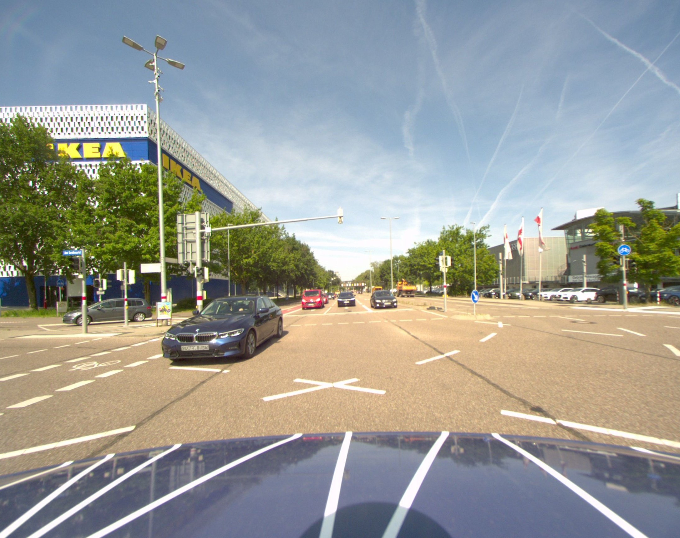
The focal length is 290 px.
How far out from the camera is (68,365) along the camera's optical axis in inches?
288

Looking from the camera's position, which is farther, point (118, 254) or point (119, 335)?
point (118, 254)

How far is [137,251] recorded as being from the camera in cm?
2557

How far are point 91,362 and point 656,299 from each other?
26867mm

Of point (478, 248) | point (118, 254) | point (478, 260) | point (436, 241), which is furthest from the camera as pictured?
point (436, 241)

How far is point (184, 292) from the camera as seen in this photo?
5035 cm

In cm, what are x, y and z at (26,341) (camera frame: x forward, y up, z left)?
(1129, -283, 1209)

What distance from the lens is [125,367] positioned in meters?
6.82

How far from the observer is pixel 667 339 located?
7.50 meters

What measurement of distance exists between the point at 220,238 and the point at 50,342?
24.2m

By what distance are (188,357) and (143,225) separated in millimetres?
27281

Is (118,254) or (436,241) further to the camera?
(436,241)

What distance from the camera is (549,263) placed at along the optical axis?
57.6m

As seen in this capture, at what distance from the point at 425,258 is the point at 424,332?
39.5 m

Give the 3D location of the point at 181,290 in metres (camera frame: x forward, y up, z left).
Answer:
(49.75, -3.87, 27.04)

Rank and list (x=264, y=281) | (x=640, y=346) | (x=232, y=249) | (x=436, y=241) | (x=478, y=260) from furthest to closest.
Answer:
(x=264, y=281), (x=436, y=241), (x=478, y=260), (x=232, y=249), (x=640, y=346)

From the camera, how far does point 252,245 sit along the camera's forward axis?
1463 inches

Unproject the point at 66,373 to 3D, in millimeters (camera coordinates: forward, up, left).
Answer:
(6525, -2374, 6182)

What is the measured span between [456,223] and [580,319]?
38853 mm

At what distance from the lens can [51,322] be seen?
21.0 metres

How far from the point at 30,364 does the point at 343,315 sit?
14.3 m

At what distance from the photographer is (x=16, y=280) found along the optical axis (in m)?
43.0

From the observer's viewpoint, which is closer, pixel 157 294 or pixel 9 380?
pixel 9 380
